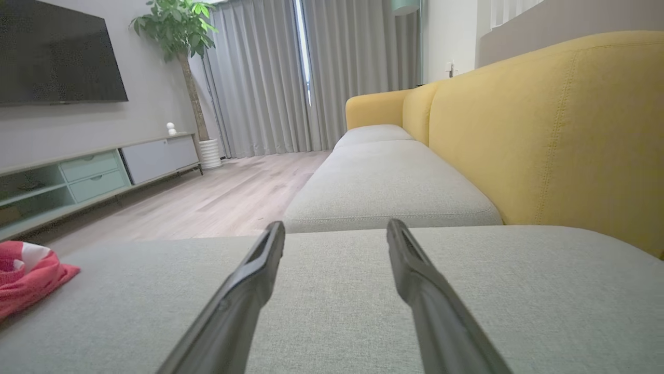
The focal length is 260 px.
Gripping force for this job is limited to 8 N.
Which is nearer to the camera, would you say: the potted plant seen at (x=177, y=31) or the TV cabinet seen at (x=93, y=171)? -> The TV cabinet, it seems.
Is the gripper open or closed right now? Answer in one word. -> Open
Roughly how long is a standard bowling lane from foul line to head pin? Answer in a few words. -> About 18 metres (60 feet)
How much farther from the camera is the point at (x=497, y=53) than the point at (x=322, y=204)? Measure in metres. Roughly is fine. -> Just about 0.6m.
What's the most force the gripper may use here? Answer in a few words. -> 8 N
From this vantage point, how far off is the point at (x=544, y=25)? Measure in metres. Roughly is fine. -> About 0.9m.
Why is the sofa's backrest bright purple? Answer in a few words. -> It isn't purple; it's yellow.
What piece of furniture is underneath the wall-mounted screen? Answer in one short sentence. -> A long, low cabinet is under the screen.
